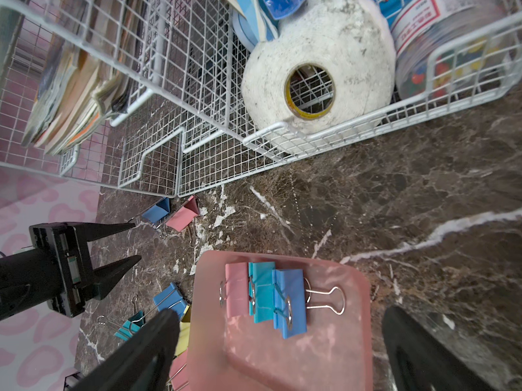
**Question:** After a horizontal flip of the picture, would the blue binder clip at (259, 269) sit further to the right or left than the grubby white tape roll?
**Answer:** right

**Question:** Compared with the spot now at the image centre, does the grubby white tape roll slip out of the picture earlier or later when the camera turns right?
**Answer:** later

**Question:** In a Cartesian frame with y pointing up over the image, would subtracting the y of the grubby white tape roll from the y of the blue binder clip give a positive or negative number?
**Answer:** negative

**Question:** A shout from the camera bounces off each object. Which of the grubby white tape roll or the blue binder clip sends its echo back slower?
**Answer:** the blue binder clip

